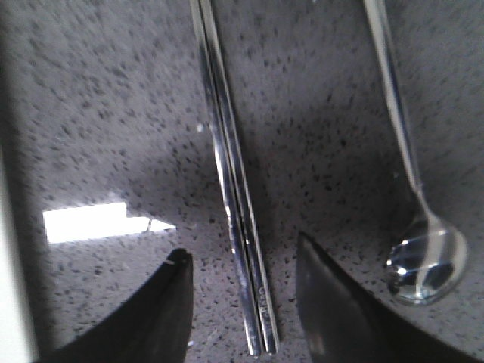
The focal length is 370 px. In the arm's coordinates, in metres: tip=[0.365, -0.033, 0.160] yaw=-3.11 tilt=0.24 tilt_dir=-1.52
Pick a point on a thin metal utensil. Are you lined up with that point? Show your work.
Thin metal utensil: pixel (259, 321)
Where the gripper would land: (248, 231)
Offset right in the picture ~ 0.005 m
Offset up in the picture ~ -0.042 m
Picture right, in the arm's axes = (cos(yaw), sin(yaw)) = (cos(-3.11), sin(-3.11)) = (-1.000, -0.032)
Picture up, in the arm's axes = (-sin(yaw), cos(yaw)) = (0.032, -1.000)
Move = offset right * picture right + offset up * picture up = 0.005 * (-1.000, -0.032) + (-0.042) * (0.032, -1.000) = (-0.006, 0.042) m
Goal = tip + move = (0.365, -0.033) + (-0.006, 0.042) = (0.359, 0.009) m
Length of the move = sqrt((-0.006)**2 + 0.042**2) = 0.042 m
Lined up (within 0.02 m)? 0.042 >= 0.02, so no
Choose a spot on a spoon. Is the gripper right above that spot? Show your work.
Spoon: pixel (426, 264)
Where the gripper would land: (248, 231)
Offset right in the picture ~ 0.080 m
Offset up in the picture ~ -0.018 m
Picture right, in the arm's axes = (cos(yaw), sin(yaw)) = (cos(-3.11), sin(-3.11)) = (-1.000, -0.032)
Picture up, in the arm's axes = (-sin(yaw), cos(yaw)) = (0.032, -1.000)
Move = offset right * picture right + offset up * picture up = 0.080 * (-1.000, -0.032) + (-0.018) * (0.032, -1.000) = (-0.081, 0.015) m
Goal = tip + move = (0.365, -0.033) + (-0.081, 0.015) = (0.284, -0.018) m
Length of the move = sqrt((-0.081)**2 + 0.015**2) = 0.082 m
Lined up (within 0.02 m)? 0.082 >= 0.02, so no
